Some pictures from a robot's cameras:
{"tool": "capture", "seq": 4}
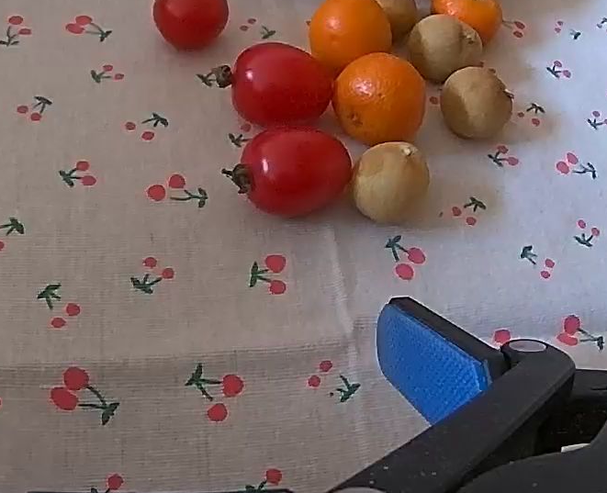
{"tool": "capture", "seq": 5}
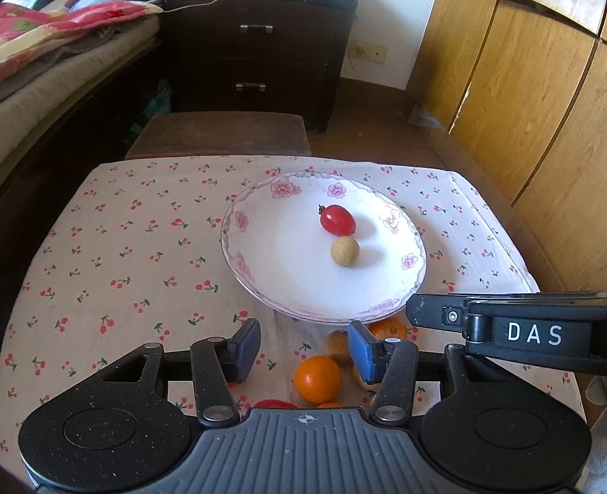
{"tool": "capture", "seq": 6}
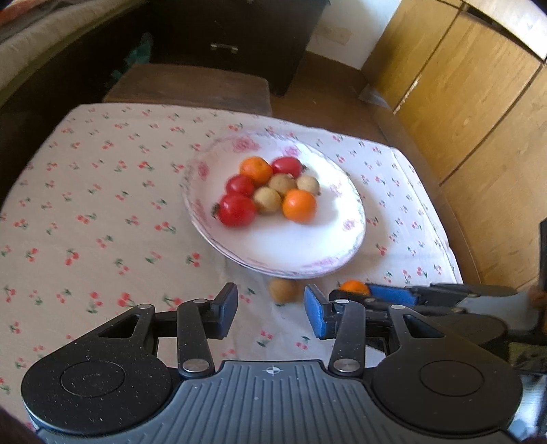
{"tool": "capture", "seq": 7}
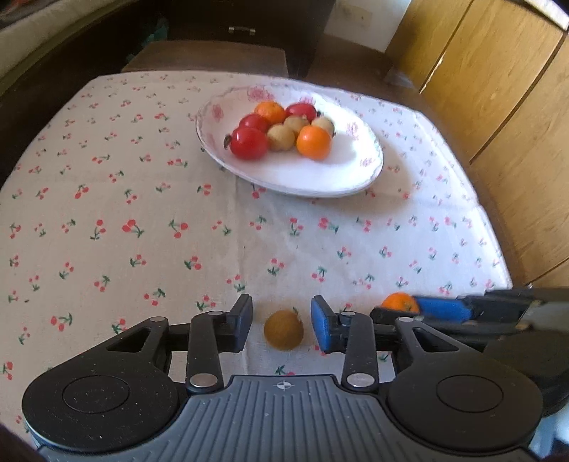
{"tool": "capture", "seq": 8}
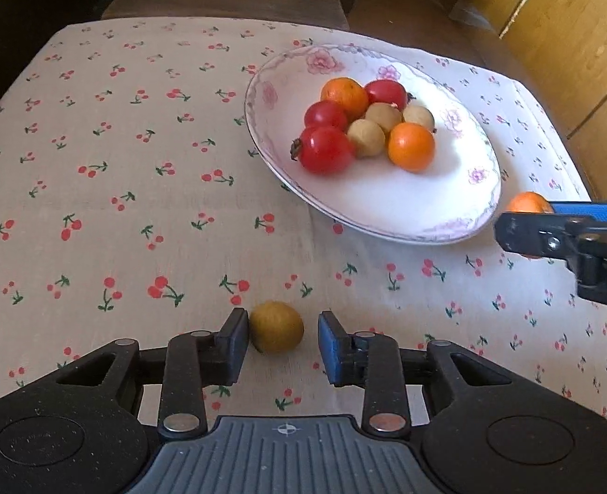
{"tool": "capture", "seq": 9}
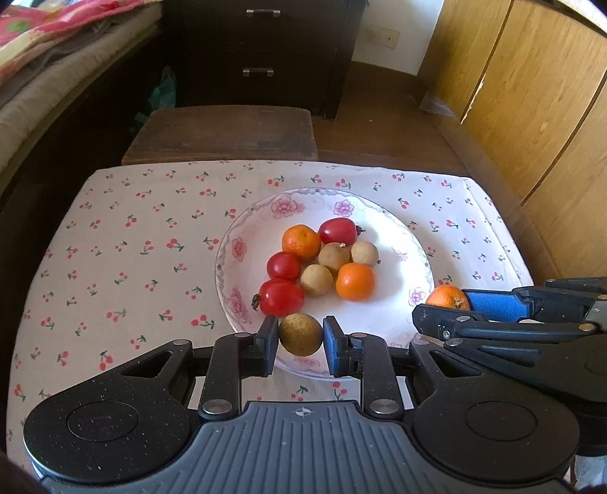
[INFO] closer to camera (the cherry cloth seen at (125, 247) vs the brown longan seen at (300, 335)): brown longan
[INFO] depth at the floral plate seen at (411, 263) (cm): 25.0
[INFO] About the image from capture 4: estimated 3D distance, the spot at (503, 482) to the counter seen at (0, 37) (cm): 24.8
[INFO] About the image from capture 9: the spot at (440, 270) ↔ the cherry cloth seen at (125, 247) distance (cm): 32.6
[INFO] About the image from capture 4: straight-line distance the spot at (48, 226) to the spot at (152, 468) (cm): 8.3
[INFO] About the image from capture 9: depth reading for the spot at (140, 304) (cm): 21.5
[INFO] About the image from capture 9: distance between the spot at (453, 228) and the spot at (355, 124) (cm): 71.9
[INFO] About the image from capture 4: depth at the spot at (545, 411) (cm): 9.0
